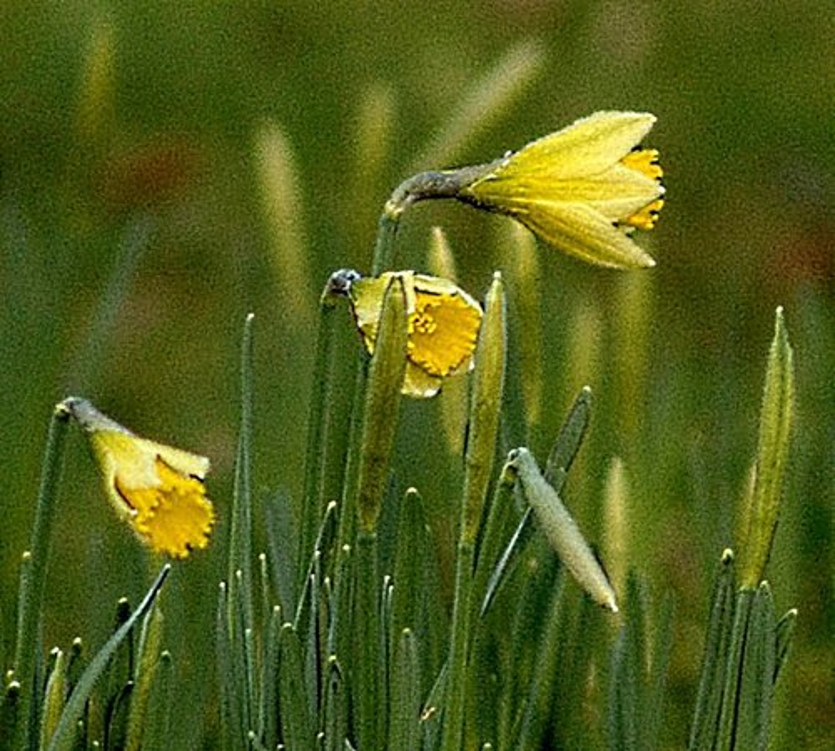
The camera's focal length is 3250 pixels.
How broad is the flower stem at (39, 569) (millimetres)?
5 mm

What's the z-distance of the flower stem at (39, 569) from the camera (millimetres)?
742 mm

